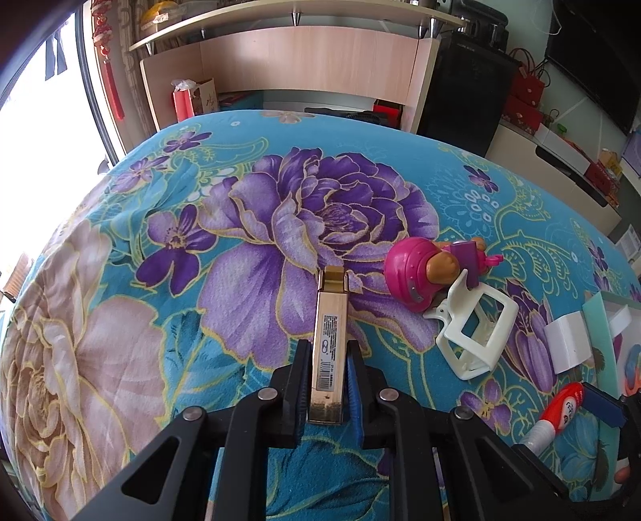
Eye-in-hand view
Is less or more of the pink doll found on the photo's left half than on its right half?
Less.
A vertical line starts at the photo's centre and slides sideways. To reach a side edge without ever crossing the pink doll, which way should it slide, right or left?
Left.
